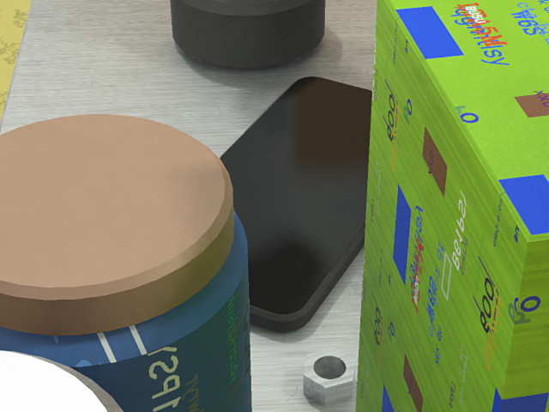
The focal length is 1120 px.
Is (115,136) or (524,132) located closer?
(524,132)

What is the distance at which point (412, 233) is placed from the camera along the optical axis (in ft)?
0.827

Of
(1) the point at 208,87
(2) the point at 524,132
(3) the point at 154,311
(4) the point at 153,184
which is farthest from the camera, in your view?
(1) the point at 208,87

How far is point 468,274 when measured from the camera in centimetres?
21.5

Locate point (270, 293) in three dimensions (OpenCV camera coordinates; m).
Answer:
(-0.001, 0.031, 0.394)

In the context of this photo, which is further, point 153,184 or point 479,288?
point 153,184

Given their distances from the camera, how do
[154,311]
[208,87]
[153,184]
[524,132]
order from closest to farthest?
[524,132] < [154,311] < [153,184] < [208,87]

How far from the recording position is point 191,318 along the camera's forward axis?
0.892ft

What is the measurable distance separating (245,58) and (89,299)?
0.288m

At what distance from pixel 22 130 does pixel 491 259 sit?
15.3 centimetres

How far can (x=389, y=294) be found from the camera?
0.280 metres

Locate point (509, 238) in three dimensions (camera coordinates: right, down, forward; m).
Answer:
(0.040, 0.005, 0.191)

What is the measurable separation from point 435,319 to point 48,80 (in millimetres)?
330

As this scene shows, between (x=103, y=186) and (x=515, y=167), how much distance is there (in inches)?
4.82

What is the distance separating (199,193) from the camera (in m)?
0.282

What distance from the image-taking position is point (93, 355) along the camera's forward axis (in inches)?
10.33

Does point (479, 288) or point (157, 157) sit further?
point (157, 157)

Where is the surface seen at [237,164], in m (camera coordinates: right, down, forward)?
(-0.015, -0.017, 0.457)

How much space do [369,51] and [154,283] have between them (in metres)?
0.312

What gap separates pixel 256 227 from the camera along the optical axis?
42.4cm

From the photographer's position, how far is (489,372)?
0.689 ft

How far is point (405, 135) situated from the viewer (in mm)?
248

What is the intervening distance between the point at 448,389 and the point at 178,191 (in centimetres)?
8.7
